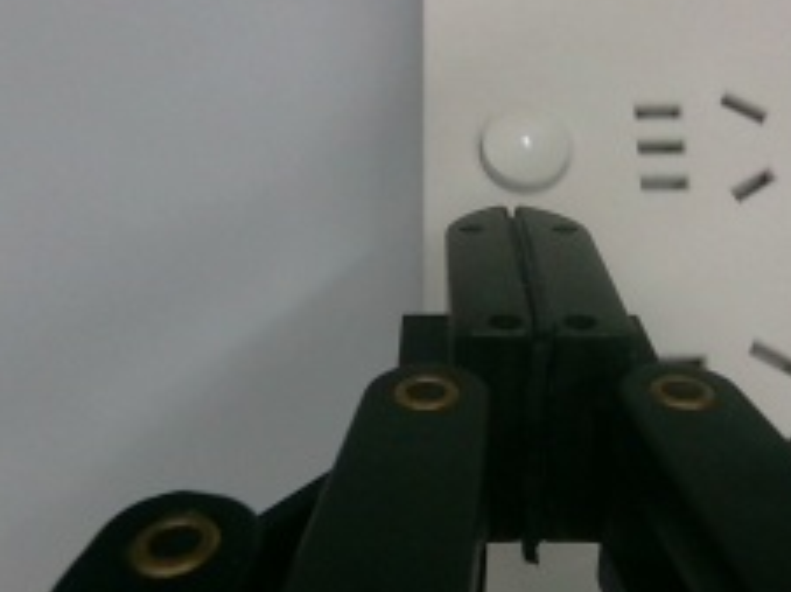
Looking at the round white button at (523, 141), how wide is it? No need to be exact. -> 14 mm
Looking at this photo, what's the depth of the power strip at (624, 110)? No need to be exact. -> 127 mm, roughly.
